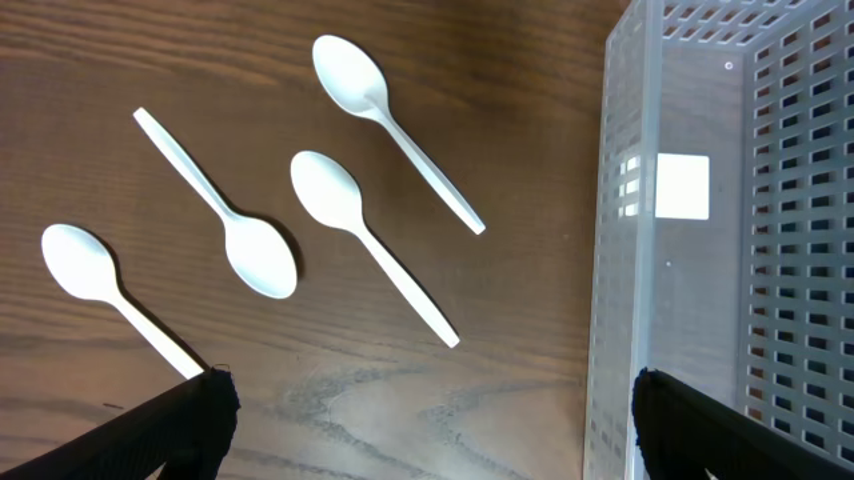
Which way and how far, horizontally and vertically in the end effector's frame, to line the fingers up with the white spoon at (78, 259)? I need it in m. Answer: Left: 0.237 m, down: 0.066 m
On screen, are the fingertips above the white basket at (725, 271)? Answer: No
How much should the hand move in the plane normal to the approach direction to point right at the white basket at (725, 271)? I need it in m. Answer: Right: 0.206 m, down: 0.079 m
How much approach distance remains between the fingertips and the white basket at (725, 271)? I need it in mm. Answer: ~190 mm
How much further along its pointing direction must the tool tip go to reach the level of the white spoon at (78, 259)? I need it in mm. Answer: ~182 mm
